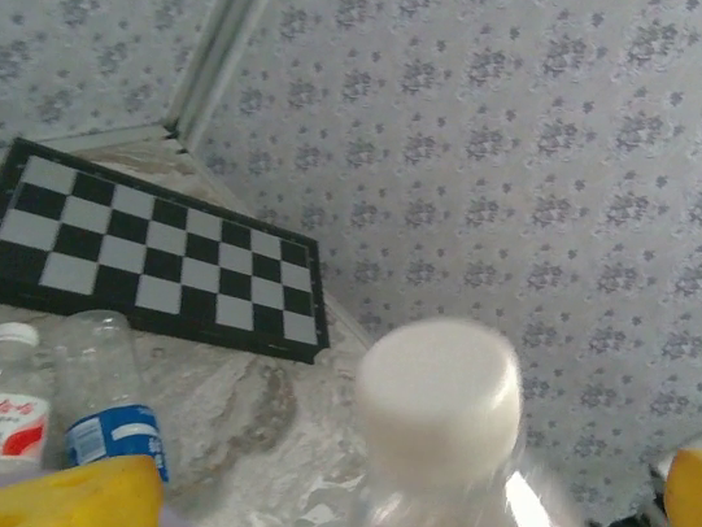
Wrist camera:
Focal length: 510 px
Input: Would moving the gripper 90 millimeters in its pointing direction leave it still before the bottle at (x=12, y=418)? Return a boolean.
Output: True
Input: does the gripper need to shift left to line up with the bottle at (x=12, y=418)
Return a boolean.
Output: True
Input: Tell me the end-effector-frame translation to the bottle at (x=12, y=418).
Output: Left by 279 millimeters, down by 163 millimeters and forward by 209 millimeters
